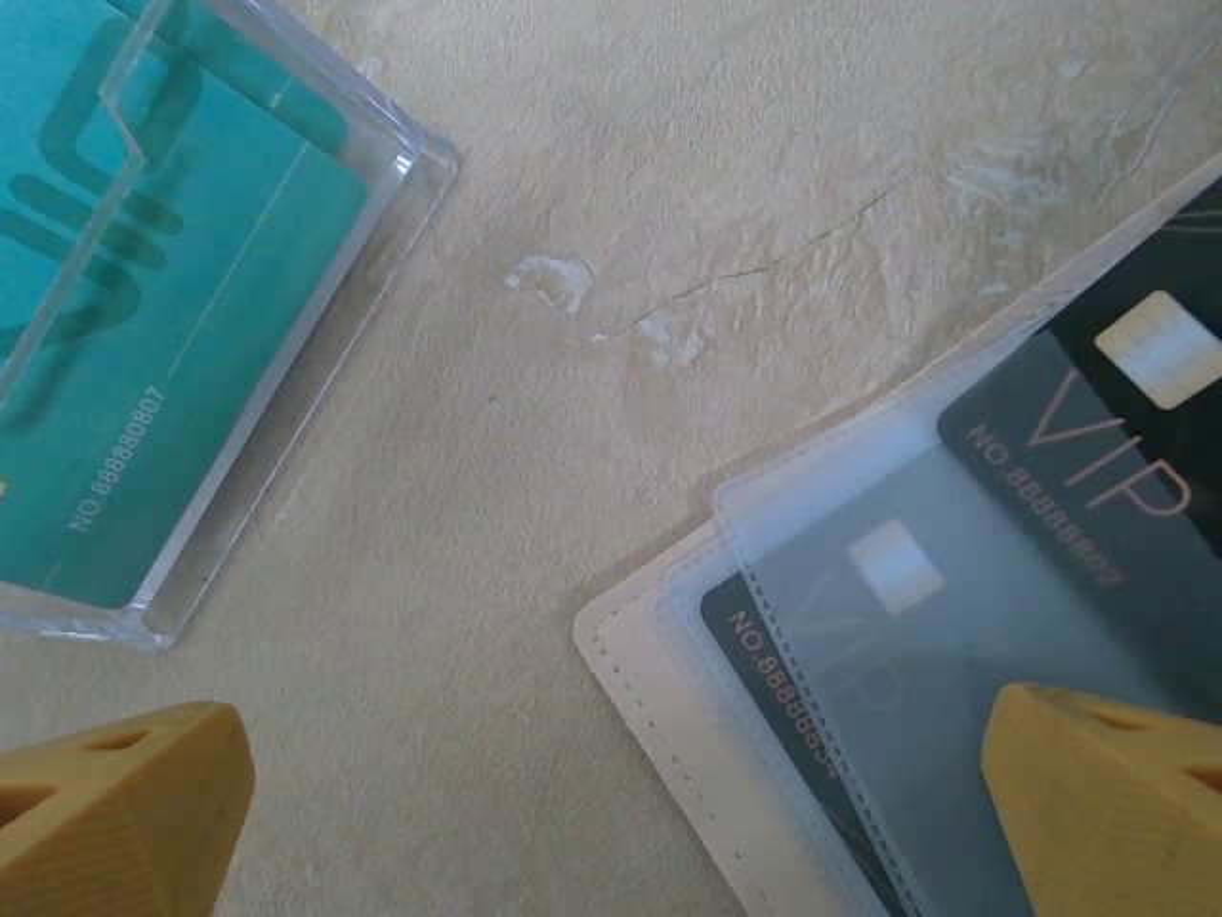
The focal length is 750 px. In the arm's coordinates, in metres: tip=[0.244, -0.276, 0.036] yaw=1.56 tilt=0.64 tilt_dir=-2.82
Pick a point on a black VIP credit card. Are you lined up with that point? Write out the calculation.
Black VIP credit card: pixel (728, 610)
Going straight down, the gripper lands at: (640, 698)
Error right in the image ≈ 0.014 m
Error up in the image ≈ 0.013 m
Image right, in the arm's axes = (cos(yaw), sin(yaw)) = (cos(1.56), sin(1.56)) = (0.011, 1.000)
Image up, in the arm's axes = (-sin(yaw), cos(yaw)) = (-1.000, 0.011)
Move = error right × image right + error up × image up = 0.014 × (0.011, 1.000) + 0.013 × (-1.000, 0.011) = (-0.013, 0.014) m
Target = tip + move = (0.244, -0.276) + (-0.013, 0.014) = (0.231, -0.262) m
Length of the move = √((-0.013)² + 0.014²) = 0.019 m
Lined up (within 0.02 m)? 0.019 < 0.02, so yes
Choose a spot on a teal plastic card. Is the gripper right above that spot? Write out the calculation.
Teal plastic card: pixel (121, 415)
Going straight down, the gripper lands at: (640, 698)
Error right in the image ≈ -0.079 m
Error up in the image ≈ 0.042 m
Image right, in the arm's axes = (cos(yaw), sin(yaw)) = (cos(1.56), sin(1.56)) = (0.011, 1.000)
Image up, in the arm's axes = (-sin(yaw), cos(yaw)) = (-1.000, 0.011)
Move = error right × image right + error up × image up = -0.079 × (0.011, 1.000) + 0.042 × (-1.000, 0.011) = (-0.043, -0.079) m
Target = tip + move = (0.244, -0.276) + (-0.043, -0.079) = (0.201, -0.355) m
Length of the move = √((-0.043)² + (-0.079)²) = 0.090 m
Lined up (within 0.02 m)? 0.090 ≥ 0.02, so no
